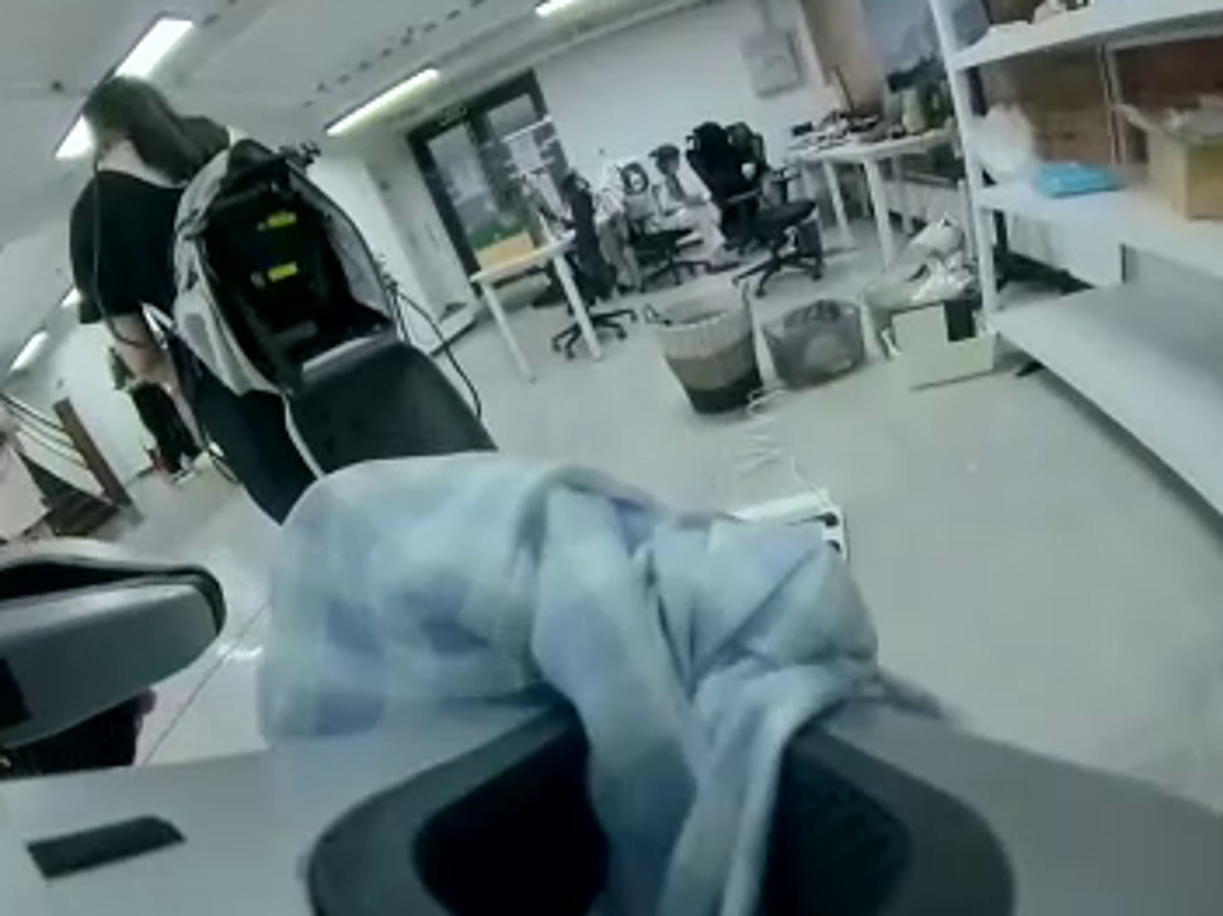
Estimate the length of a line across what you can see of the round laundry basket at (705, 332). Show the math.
Actual size ≈ 31.4 cm
Edges: (675, 368), (750, 331)
Size in pixels = √((750 - 675)² + (368 - 331)²) = 84 px
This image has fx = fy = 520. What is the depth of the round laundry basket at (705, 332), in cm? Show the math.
Distance = focal length · actual size / size in pixels = 520 · 31.4 / 84 = 194.4 cm
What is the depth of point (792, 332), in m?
2.016
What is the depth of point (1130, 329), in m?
1.280
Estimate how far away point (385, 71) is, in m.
3.786
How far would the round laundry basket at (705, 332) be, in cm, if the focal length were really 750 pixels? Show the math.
Distance = focal length · actual size / size in pixels = 750 · 31.4 / 84 = 280.4 cm
